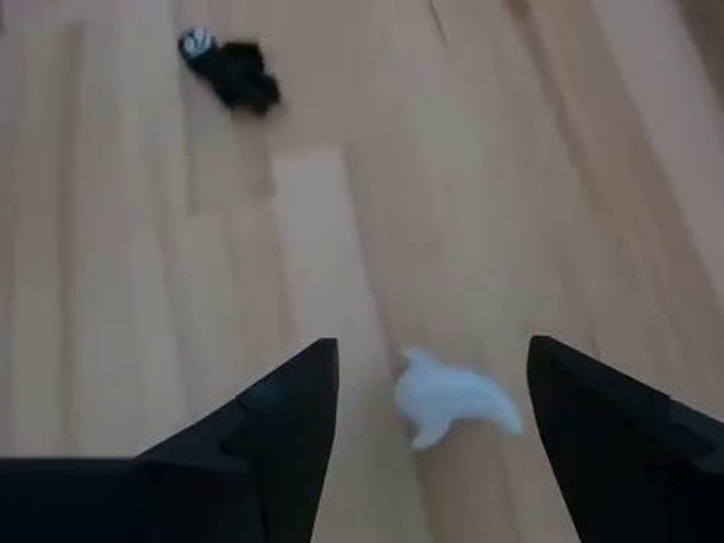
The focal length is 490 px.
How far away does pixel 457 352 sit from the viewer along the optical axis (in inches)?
5.43

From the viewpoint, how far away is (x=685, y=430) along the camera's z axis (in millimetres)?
63

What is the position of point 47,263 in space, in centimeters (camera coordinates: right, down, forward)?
(-9.7, -0.3, 15.5)

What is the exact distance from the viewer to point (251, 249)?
0.151 meters

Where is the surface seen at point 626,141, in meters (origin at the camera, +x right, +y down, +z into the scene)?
(0.083, -0.041, 0.150)

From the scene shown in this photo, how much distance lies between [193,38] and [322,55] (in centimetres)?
4.1

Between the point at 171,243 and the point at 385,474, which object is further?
the point at 171,243

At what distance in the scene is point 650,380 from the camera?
0.431 feet

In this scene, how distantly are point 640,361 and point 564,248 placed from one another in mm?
38

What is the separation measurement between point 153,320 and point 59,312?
0.096 feet

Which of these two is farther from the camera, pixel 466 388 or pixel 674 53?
pixel 674 53

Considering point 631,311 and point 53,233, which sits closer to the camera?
point 631,311

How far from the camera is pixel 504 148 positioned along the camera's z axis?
153 millimetres

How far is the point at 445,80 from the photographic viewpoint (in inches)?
6.33

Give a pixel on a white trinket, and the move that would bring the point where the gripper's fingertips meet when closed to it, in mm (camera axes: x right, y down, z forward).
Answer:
(454, 403), offset (9, 15, 17)

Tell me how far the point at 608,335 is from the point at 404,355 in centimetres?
5.8

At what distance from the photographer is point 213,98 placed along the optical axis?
0.166 metres

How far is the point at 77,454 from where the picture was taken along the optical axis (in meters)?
0.140
